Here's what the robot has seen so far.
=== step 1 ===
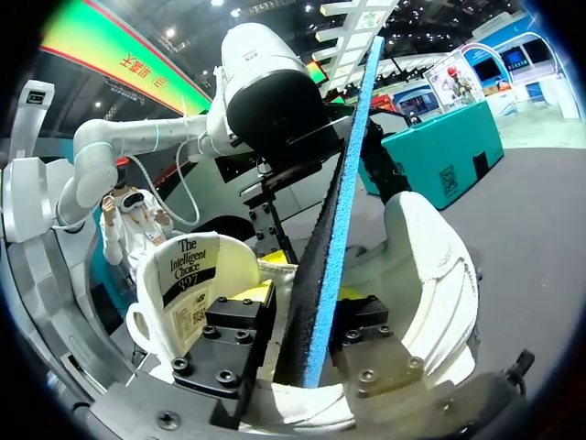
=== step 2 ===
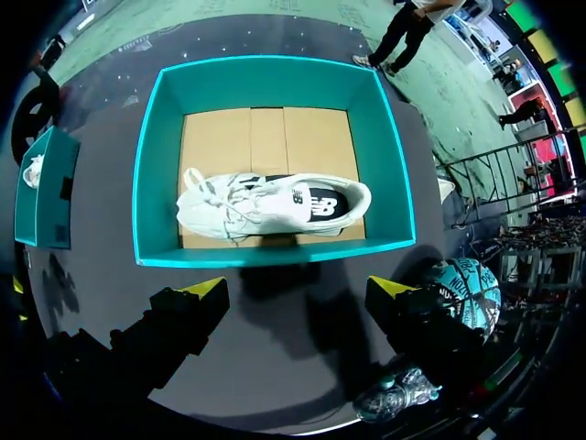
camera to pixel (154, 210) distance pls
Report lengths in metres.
0.2
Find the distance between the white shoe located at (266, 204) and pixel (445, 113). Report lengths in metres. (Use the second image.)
2.5
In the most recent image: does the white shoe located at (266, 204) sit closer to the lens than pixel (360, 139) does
yes
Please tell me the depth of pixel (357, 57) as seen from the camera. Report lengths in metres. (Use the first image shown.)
5.7
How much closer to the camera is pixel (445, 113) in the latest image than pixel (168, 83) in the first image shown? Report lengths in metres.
2.4
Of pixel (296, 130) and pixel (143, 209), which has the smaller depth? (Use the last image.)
pixel (143, 209)
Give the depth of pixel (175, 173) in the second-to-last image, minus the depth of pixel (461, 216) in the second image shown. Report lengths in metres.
1.1
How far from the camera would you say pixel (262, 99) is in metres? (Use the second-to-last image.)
0.1
